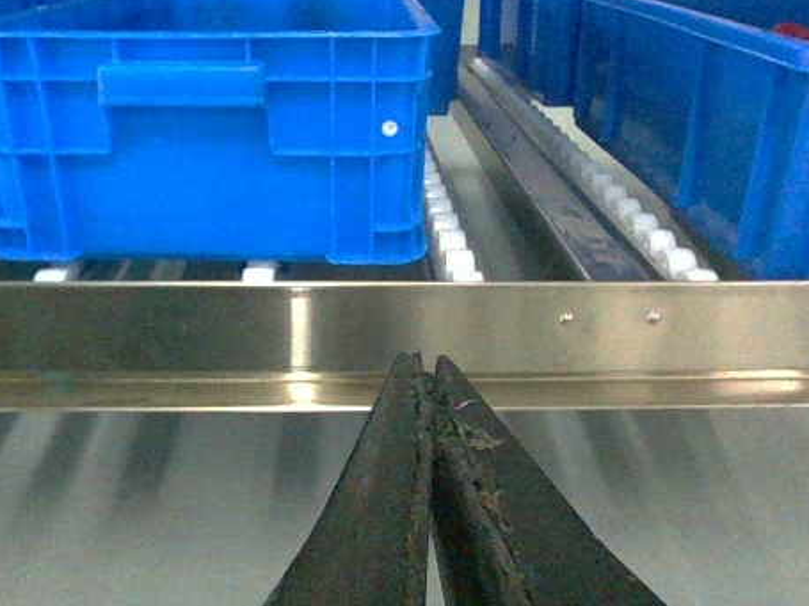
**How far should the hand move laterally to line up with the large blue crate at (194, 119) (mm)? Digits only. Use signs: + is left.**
+117

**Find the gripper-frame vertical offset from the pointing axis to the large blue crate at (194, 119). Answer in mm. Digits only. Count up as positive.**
-101

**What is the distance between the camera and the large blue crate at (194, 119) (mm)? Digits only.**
457

